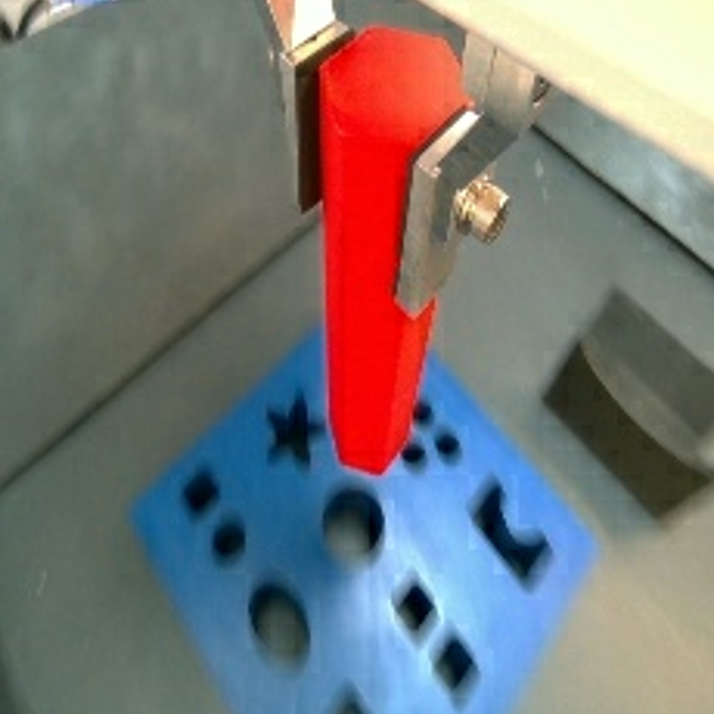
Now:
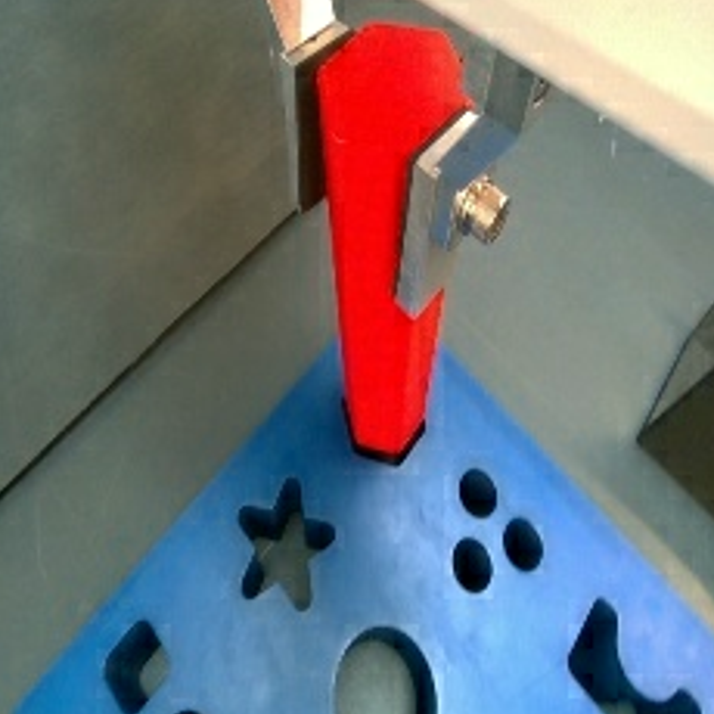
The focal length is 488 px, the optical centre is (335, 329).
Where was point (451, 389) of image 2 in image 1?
hidden
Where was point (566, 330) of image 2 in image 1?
[497, 321]
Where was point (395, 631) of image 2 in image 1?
[362, 494]
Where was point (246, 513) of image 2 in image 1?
[270, 415]
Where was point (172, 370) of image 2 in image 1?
[211, 334]
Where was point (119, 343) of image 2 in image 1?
[176, 310]
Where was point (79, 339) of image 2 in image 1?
[150, 305]
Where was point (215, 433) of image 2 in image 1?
[242, 377]
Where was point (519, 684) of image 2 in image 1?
[439, 524]
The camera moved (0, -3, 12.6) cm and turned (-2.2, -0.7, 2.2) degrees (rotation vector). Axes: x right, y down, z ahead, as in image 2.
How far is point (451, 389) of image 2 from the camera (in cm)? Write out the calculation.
Match in image 1: hidden, so can't triangulate
Depth by eye ≈ 26.2 cm
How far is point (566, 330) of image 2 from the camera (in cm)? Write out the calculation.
Match in image 1: (497, 321)
Lens distortion: small
Corrected for the turn = (497, 321) rotated by (2.2, 0.7, -2.2) degrees = (503, 296)
Shift in x = 503 - 566 = -63 px
Pixels from centre = 503 - 335 = 168 px
Depth = (focal length · move right - pixels from centre · move ahead) / shift = (488 · 0 - 168 · 12.6) / (-63) = (0 - 2116.8) / (-63) = -2116.8 / (-63) = 33.6 cm
